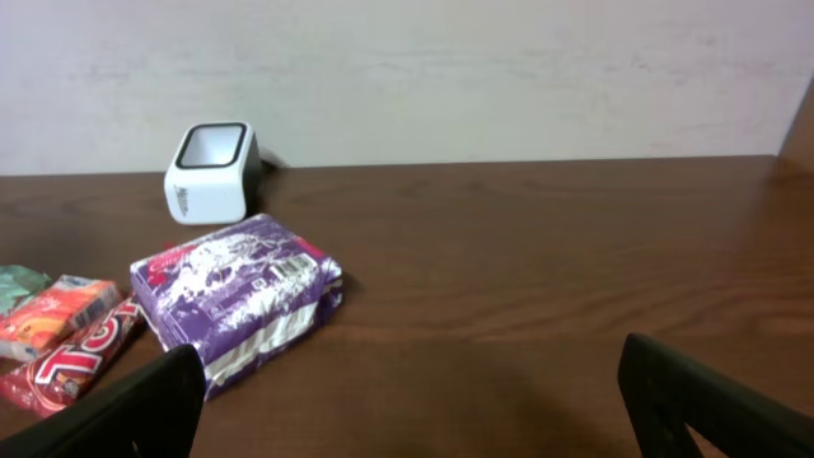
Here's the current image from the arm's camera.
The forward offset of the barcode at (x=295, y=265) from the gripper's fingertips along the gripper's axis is 7.7 inches.
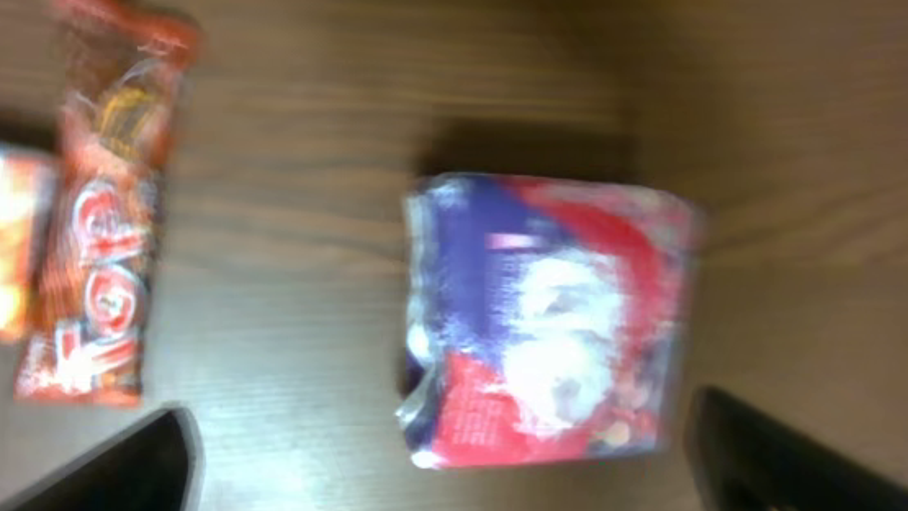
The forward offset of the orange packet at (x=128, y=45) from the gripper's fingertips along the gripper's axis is 6.5 inches.
